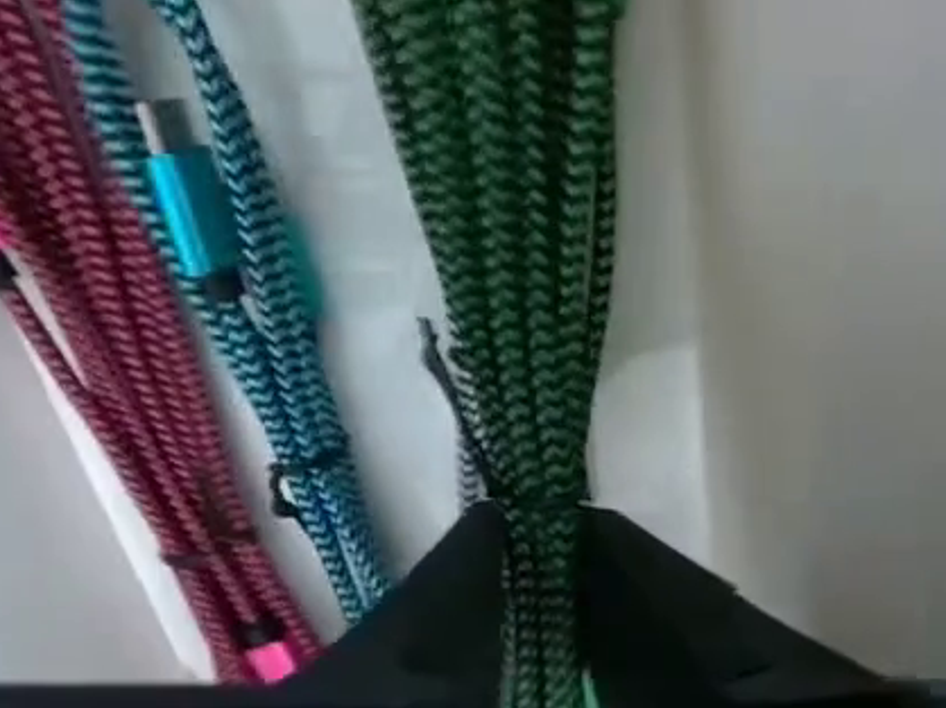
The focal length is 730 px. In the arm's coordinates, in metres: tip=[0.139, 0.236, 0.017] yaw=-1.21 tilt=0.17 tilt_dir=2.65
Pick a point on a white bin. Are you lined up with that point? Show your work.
White bin: pixel (845, 286)
Spot straight below the gripper: (549, 526)
Error right in the image ≈ 0.046 m
Error up in the image ≈ 0.029 m
Image right, in the arm's axes = (cos(yaw), sin(yaw)) = (cos(-1.21), sin(-1.21)) = (0.353, -0.936)
Image up, in the arm's axes = (-sin(yaw), cos(yaw)) = (0.936, 0.353)
Move = error right * image right + error up * image up = 0.046 * (0.353, -0.936) + 0.029 * (0.936, 0.353) = (0.043, -0.033) m
Goal = tip + move = (0.139, 0.236) + (0.043, -0.033) = (0.182, 0.203) m
Length of the move = sqrt(0.043^2 + (-0.033)^2) = 0.054 m
Lined up (within 0.02 m)? 0.054 >= 0.02, so no
